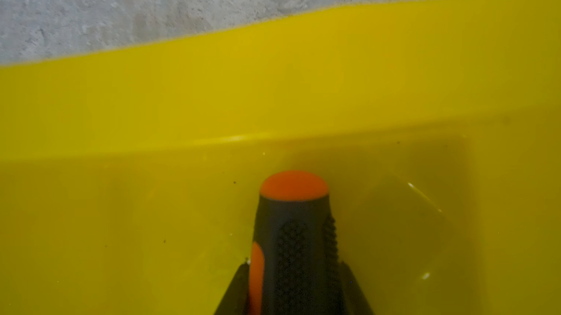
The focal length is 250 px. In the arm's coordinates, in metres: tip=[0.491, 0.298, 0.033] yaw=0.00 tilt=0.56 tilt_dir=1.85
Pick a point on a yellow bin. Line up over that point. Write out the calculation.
Yellow bin: at (135, 239)
Where the gripper would land: (292, 277)
Error right in the image ≈ -0.070 m
Error up in the image ≈ 0.009 m
Image right, in the arm's axes = (cos(yaw), sin(yaw)) = (cos(0.00), sin(0.00)) = (1.000, 0.000)
Image up, in the arm's axes = (-sin(yaw), cos(yaw)) = (0.000, 1.000)
Move = error right * image right + error up * image up = -0.070 * (1.000, 0.000) + 0.009 * (0.000, 1.000) = (-0.070, 0.009) m
Target = tip + move = (0.491, 0.298) + (-0.070, 0.009) = (0.421, 0.307) m
Length of the move = sqrt((-0.070)^2 + 0.009^2) = 0.071 m
Lined up to begin with (within 0.02 m)? 0.071 >= 0.02, so no
